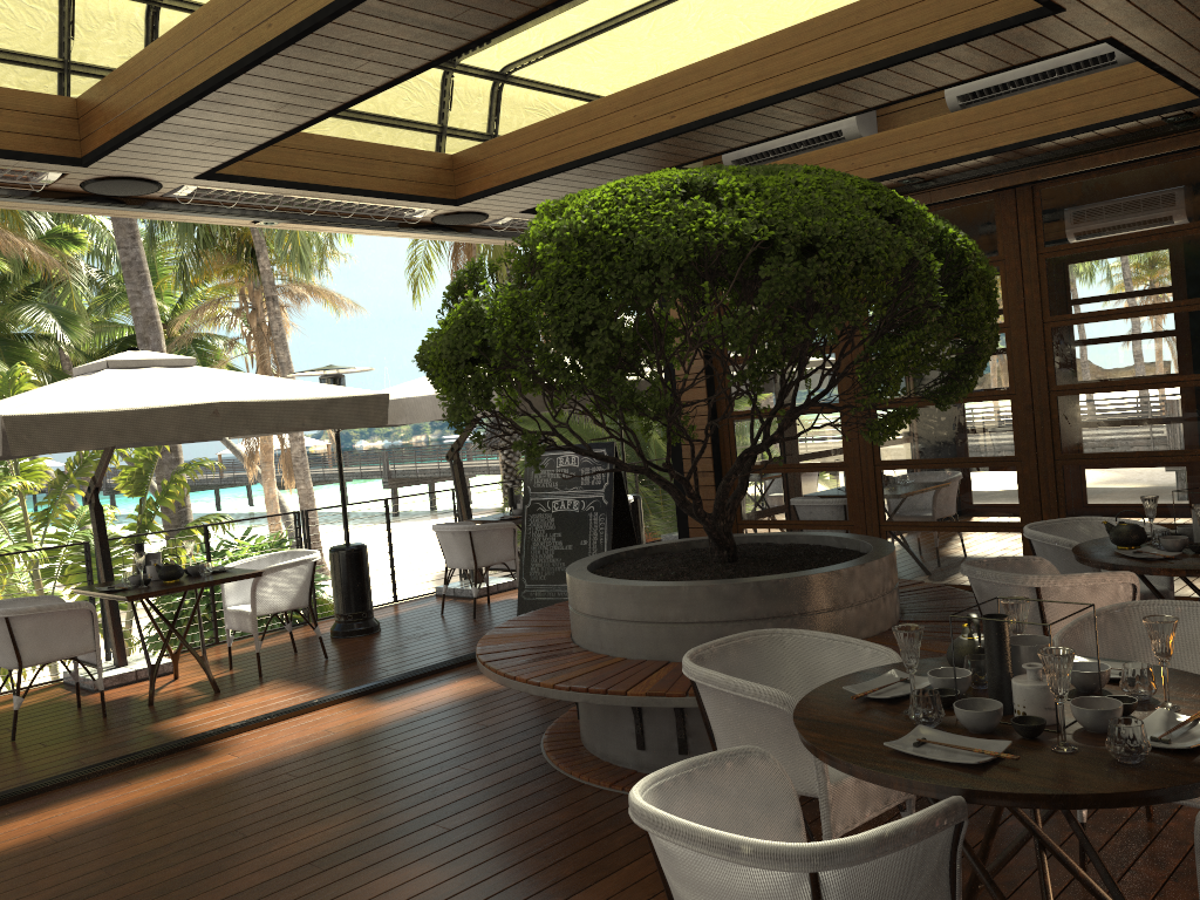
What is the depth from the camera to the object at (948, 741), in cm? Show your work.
Opposite edges: (884, 743), (1010, 744)
Actual span across the line of sight ≈ 29.2 cm
Apparent span = sqrt((1010 - 884)^2 + (744 - 743)^2) = 126 px
Focal length ≈ 1040 px
Depth = focal length * actual span / apparent span = 1040 * 29.2 / 126 = 241.0 cm
